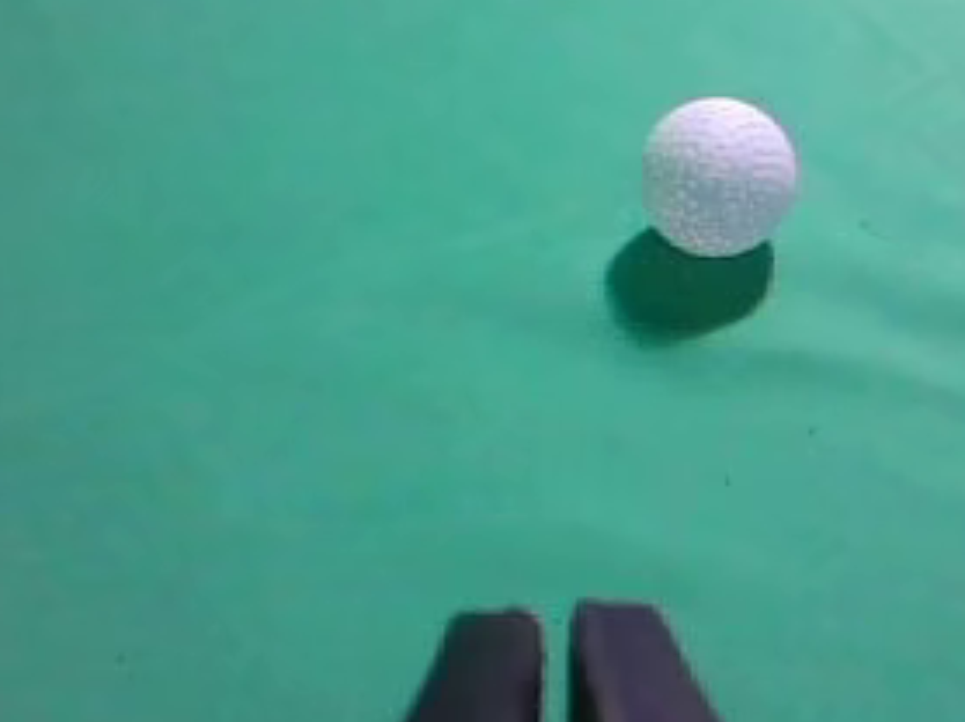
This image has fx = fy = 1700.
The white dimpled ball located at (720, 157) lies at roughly 16 inches from the camera.
